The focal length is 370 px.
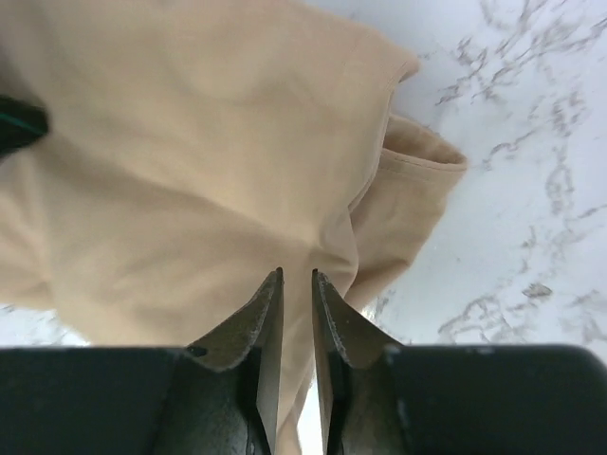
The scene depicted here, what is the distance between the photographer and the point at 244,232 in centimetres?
18.0

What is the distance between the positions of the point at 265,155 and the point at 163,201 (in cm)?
5.7

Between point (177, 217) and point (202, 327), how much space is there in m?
0.056

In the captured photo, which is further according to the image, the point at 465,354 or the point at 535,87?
the point at 535,87

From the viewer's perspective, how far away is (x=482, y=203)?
18.2 centimetres

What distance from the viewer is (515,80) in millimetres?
167

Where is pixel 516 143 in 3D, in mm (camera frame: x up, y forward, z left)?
(40, 173, -101)

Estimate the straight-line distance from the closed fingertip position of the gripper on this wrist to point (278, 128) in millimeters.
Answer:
67

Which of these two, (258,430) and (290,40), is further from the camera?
(290,40)

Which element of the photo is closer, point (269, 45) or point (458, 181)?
point (269, 45)

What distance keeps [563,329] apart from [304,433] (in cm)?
15.8

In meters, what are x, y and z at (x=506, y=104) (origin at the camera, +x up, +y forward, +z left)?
(0.057, 0.170, -0.095)

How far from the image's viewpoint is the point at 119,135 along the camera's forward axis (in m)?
0.178

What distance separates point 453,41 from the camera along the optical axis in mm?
168

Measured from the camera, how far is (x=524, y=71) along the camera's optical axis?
0.166m

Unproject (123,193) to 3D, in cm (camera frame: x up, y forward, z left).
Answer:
(1.7, 18.3, 8.8)

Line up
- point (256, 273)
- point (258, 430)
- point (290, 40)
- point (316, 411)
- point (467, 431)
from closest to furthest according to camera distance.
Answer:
1. point (467, 431)
2. point (258, 430)
3. point (290, 40)
4. point (256, 273)
5. point (316, 411)

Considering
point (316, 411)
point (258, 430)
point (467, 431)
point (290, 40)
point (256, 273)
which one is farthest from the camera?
point (316, 411)

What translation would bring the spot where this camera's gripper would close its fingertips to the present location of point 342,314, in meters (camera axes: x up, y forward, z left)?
(-0.002, -0.049, -0.013)

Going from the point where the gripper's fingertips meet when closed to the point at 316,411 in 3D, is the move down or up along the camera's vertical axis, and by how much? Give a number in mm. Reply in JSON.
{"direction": "down", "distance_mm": 91}

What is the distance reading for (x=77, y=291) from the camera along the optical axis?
0.655 ft

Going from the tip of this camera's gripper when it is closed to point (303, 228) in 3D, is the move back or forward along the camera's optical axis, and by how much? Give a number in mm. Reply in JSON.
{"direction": "forward", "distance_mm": 19}

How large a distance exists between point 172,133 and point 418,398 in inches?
6.66

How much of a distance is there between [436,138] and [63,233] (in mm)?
194

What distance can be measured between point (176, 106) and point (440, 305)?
0.166 metres

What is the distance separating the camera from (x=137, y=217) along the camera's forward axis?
183mm

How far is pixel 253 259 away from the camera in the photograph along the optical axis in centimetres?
17.8
